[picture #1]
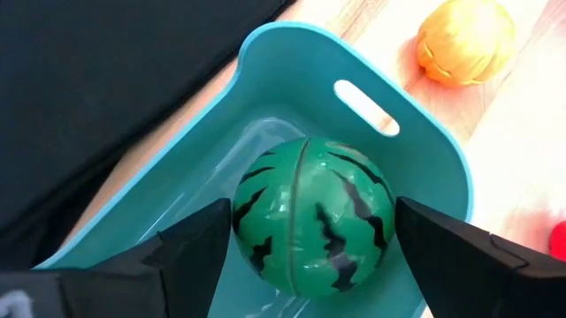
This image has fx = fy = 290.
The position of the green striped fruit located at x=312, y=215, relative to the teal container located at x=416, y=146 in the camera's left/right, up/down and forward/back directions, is 5 centimeters left, 2 centimeters down and 3 centimeters back.
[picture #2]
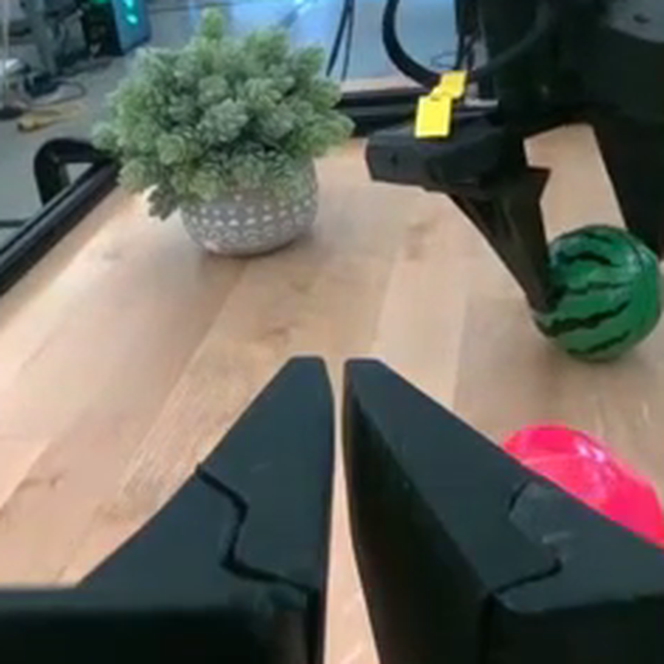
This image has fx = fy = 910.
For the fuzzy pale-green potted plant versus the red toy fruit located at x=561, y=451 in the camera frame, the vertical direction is up.
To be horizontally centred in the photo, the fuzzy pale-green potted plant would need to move right.
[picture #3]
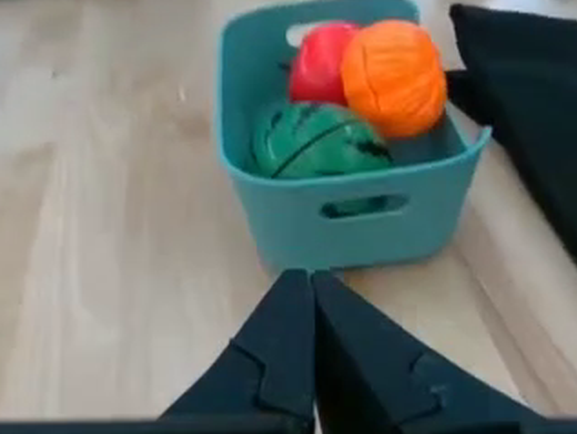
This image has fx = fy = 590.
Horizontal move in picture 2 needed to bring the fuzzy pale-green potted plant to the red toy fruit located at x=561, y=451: right.
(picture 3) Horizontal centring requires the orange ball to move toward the left.
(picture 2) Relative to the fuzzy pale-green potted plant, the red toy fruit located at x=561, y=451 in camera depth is closer.
